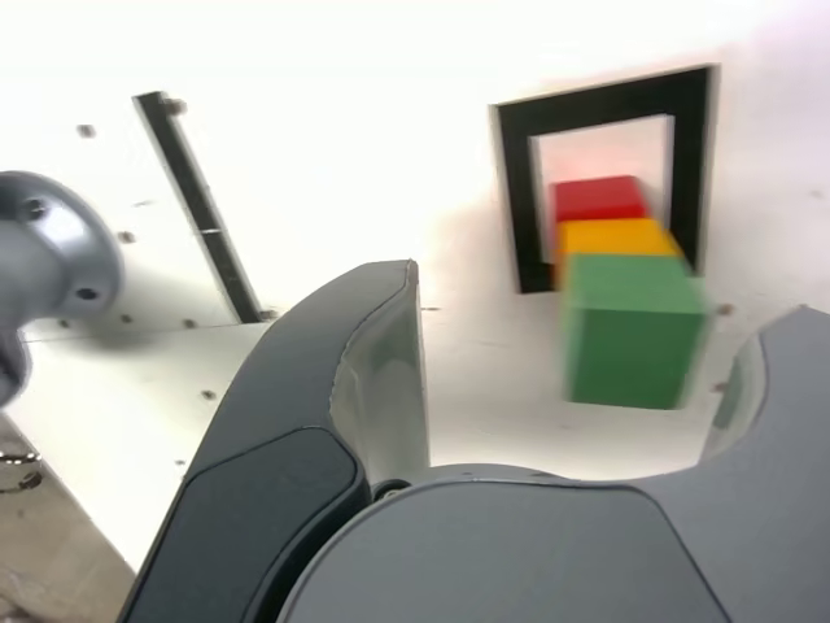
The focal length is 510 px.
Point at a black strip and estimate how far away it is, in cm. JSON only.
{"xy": [169, 136], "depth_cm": 28.4}
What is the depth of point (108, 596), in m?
2.77
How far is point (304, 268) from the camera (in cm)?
31.5
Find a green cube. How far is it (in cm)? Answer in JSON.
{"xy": [636, 308], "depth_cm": 14.7}
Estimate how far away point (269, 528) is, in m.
0.06
